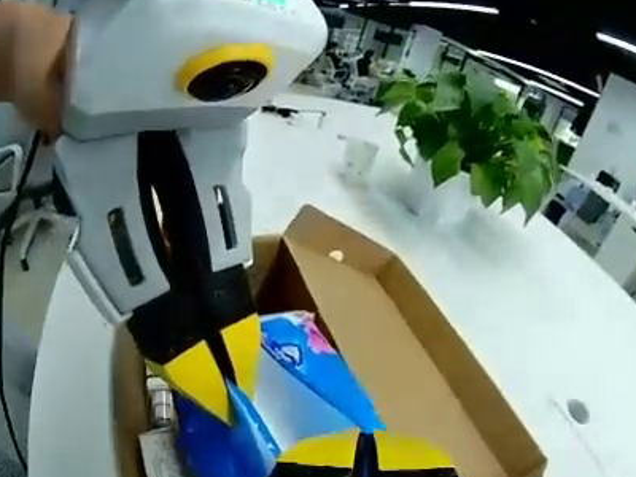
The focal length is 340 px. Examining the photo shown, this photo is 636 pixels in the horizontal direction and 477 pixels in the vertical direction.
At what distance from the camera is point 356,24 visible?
5.604m

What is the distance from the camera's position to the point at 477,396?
0.889ft

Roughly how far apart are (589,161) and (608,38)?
83.85 inches

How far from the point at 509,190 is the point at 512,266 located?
0.155 meters

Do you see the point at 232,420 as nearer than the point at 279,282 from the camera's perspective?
Yes

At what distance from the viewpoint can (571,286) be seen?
0.564 meters

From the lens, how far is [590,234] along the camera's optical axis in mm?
3241

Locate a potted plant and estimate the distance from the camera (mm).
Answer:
(469, 135), 493 mm

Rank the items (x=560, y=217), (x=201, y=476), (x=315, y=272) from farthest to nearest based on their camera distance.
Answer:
(x=560, y=217), (x=315, y=272), (x=201, y=476)

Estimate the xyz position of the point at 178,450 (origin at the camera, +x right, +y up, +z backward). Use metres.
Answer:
(-0.089, -0.124, -0.162)

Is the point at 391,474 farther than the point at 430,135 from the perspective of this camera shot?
No

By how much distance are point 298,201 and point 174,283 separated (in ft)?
1.595

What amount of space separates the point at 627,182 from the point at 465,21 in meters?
3.876

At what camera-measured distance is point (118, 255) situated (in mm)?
98

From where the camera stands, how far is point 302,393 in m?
0.138

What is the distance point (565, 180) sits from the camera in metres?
3.429

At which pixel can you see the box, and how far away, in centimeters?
[453, 391], 29.0 centimeters

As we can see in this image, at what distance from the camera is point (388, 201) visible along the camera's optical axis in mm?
678

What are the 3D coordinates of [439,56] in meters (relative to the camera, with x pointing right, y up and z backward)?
(2.111, 3.460, -5.319)
